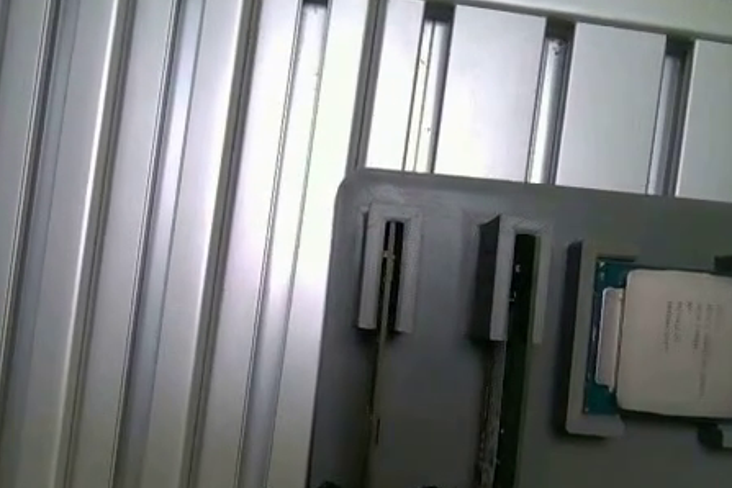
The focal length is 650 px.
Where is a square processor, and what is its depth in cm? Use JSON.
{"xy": [680, 338], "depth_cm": 18.6}
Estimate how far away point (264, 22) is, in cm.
20.6
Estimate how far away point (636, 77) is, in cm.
20.6
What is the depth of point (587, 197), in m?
0.200
